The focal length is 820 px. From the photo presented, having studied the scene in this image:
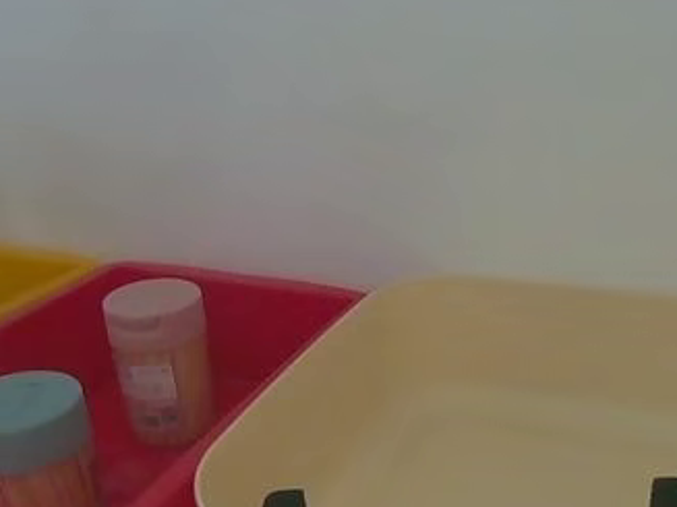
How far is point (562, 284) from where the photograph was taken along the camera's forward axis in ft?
1.441

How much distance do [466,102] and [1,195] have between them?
1.114 feet

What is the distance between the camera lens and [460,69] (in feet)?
1.408

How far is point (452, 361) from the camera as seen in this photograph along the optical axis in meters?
0.475

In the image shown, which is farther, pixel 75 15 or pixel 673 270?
pixel 75 15

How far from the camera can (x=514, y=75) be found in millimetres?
417

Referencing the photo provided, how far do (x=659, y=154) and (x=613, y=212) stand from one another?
39mm

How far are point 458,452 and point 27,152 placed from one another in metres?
0.347

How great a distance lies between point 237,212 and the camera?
0.524m

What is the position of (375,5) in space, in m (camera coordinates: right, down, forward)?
(0.021, -0.128, 0.437)

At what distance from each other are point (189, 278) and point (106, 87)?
127mm

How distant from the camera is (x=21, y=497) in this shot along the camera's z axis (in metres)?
0.331

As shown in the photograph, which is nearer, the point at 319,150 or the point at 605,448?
the point at 605,448

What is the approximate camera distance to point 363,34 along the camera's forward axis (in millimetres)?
446

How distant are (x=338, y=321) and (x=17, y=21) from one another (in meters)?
0.287

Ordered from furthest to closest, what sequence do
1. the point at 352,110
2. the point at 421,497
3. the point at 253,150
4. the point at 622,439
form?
the point at 253,150
the point at 352,110
the point at 622,439
the point at 421,497

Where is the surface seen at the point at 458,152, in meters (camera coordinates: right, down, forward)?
(0.066, -0.055, 0.447)

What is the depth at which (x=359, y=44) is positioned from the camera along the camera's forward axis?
44.9cm

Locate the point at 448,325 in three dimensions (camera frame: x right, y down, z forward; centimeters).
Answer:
(6.4, 4.2, 46.9)

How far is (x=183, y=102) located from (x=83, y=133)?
0.079 meters

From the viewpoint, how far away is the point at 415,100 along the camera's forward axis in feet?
1.466

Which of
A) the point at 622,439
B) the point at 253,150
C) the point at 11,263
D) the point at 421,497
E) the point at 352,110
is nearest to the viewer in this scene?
the point at 421,497
